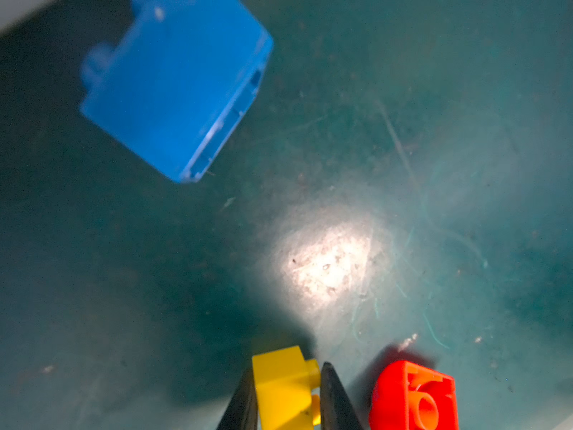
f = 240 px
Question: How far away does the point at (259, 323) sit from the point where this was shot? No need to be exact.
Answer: 92mm

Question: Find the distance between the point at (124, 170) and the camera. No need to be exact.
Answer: 74mm

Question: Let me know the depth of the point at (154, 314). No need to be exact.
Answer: 82mm

